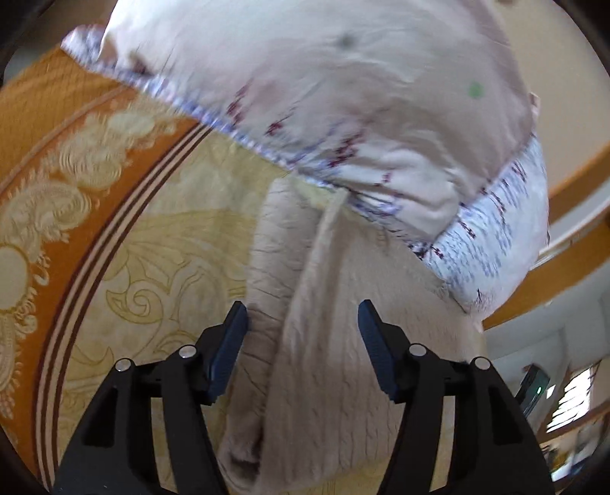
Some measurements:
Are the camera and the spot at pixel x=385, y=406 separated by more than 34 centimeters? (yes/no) no
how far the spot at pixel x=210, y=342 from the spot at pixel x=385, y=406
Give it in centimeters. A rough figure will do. 15 centimeters
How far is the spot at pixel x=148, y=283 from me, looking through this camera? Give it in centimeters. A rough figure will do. 10 centimeters
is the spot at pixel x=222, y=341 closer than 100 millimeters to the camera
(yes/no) yes
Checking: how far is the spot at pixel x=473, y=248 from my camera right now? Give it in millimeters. 308 millimeters
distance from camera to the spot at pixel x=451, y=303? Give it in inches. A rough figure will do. 15 inches
